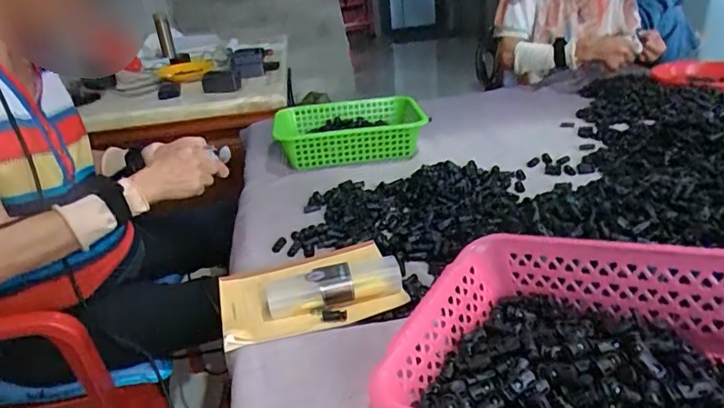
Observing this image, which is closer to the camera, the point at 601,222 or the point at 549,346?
the point at 549,346

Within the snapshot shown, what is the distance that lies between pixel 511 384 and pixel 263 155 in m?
0.833

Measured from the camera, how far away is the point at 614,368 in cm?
38.0

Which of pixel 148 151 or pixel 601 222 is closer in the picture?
pixel 601 222

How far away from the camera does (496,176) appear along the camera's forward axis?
881 millimetres

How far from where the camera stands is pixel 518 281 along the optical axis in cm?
50.1

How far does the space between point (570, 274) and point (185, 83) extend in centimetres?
192.2

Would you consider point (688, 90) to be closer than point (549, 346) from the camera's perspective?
No

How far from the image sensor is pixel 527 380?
0.381 m

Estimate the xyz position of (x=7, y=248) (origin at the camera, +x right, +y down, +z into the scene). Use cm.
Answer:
(-42.9, 5.4, 62.2)

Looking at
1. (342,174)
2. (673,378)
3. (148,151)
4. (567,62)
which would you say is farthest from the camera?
(567,62)

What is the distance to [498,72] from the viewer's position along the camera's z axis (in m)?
1.544

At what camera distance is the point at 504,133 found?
43.31 inches

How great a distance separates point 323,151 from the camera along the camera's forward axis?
3.261 feet

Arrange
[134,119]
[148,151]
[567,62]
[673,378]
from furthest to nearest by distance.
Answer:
[134,119] > [567,62] > [148,151] > [673,378]

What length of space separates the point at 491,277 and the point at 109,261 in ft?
1.873

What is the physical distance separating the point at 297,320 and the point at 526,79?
3.551ft

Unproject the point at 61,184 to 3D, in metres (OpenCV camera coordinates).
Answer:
(-0.449, -0.029, 0.769)

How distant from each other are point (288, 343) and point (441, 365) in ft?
0.599

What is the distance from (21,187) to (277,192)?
1.260ft

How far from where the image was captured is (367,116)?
1144 mm

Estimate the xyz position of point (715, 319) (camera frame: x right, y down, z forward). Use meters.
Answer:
(0.275, 0.090, 0.400)

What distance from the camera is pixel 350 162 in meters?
1.011
